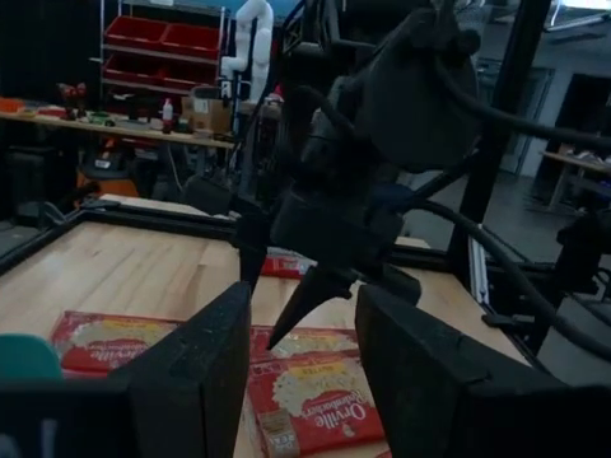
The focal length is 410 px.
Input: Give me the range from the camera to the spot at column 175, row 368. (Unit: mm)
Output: Maybe 61mm.
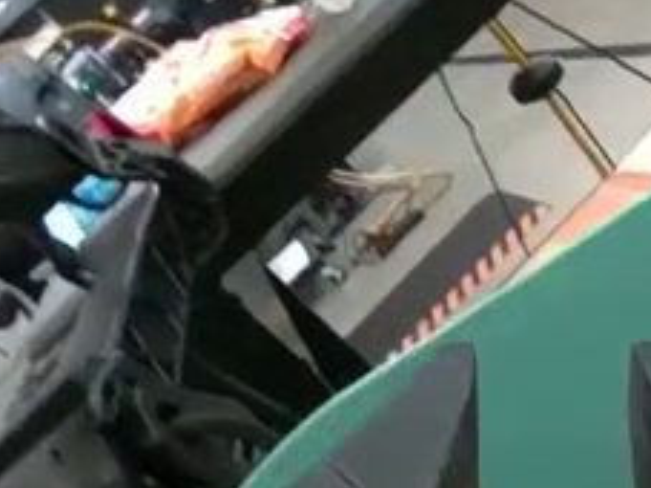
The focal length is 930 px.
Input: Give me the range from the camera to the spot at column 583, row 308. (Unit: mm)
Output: Maybe 222mm.
